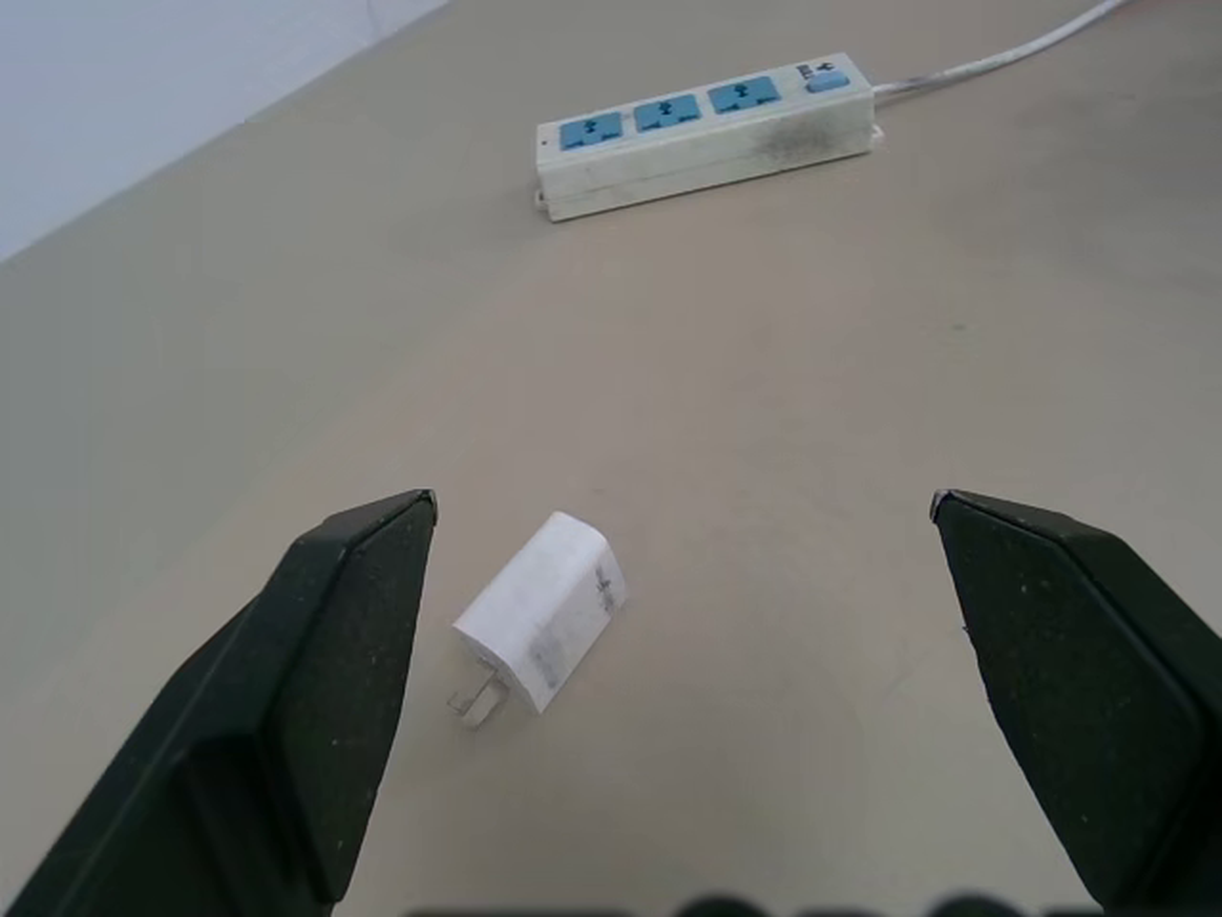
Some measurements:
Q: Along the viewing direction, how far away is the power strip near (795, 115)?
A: That's 365 mm.
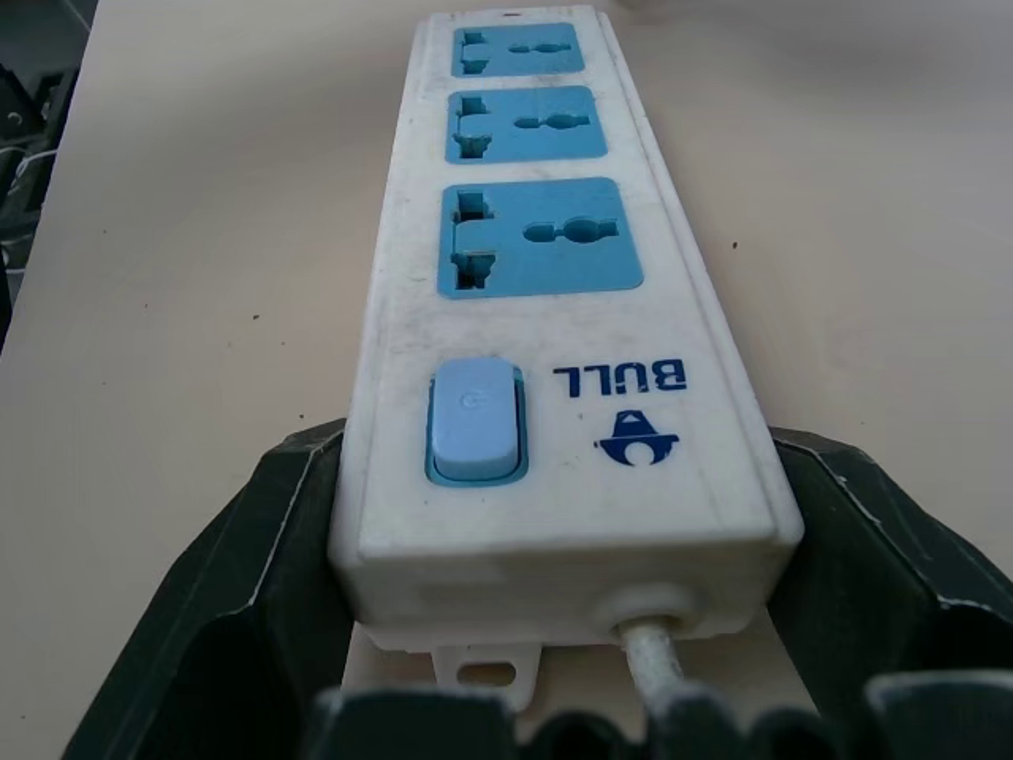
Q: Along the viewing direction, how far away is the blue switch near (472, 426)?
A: That's 75 mm.
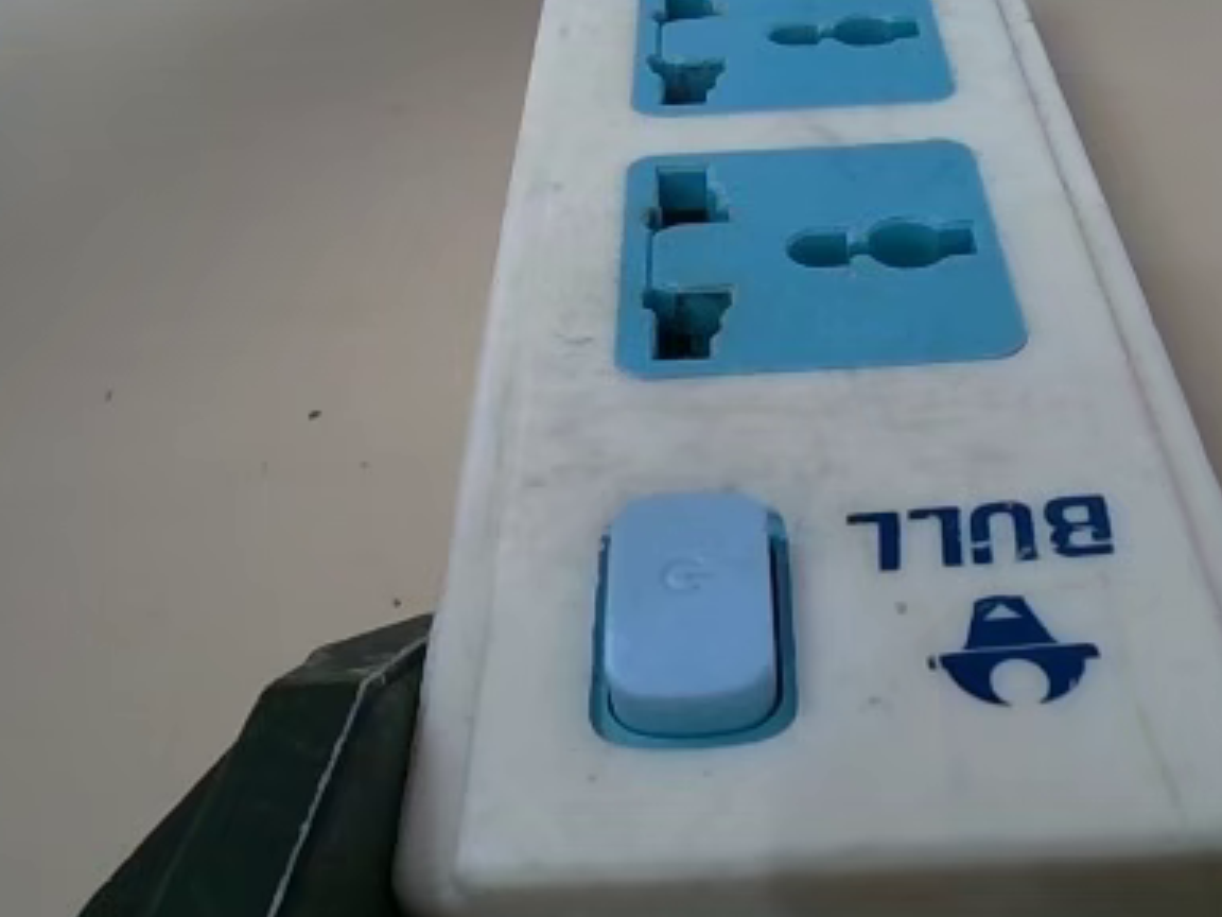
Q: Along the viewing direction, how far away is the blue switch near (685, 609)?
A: That's 77 mm.
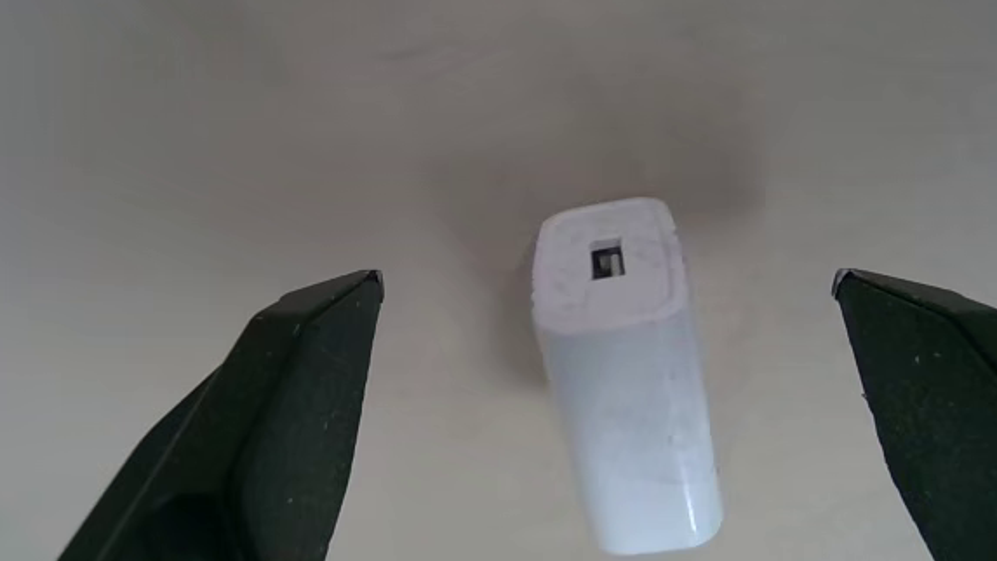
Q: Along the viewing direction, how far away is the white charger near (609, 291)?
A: That's 95 mm.
